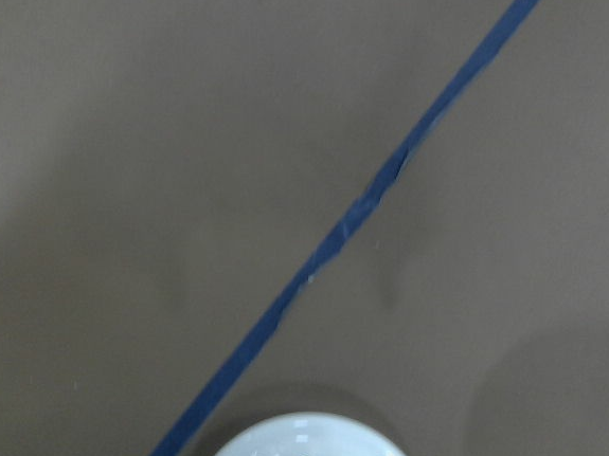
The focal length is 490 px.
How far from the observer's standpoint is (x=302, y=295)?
0.222m

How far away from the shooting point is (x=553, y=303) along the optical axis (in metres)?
0.220

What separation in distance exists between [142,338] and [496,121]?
18.8 cm

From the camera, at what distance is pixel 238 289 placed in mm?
223

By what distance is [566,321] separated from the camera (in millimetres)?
219

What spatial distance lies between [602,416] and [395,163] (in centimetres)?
14.5

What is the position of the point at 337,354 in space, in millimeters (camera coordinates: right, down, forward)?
(15, 57, 220)

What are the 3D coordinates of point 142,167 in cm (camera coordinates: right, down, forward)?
(-7.4, -2.8, 22.6)

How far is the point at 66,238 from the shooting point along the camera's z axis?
22.6 centimetres

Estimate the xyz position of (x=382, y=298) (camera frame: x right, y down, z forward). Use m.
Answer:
(0.035, 0.032, 0.221)

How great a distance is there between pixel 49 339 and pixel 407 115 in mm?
192

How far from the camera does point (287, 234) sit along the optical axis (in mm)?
223

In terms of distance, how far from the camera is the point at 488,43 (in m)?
0.226

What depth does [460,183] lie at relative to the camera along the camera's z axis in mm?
223

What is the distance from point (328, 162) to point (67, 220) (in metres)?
0.123

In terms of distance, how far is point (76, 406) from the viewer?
222 mm

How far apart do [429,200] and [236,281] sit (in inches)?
3.73

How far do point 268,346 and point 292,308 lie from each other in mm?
20
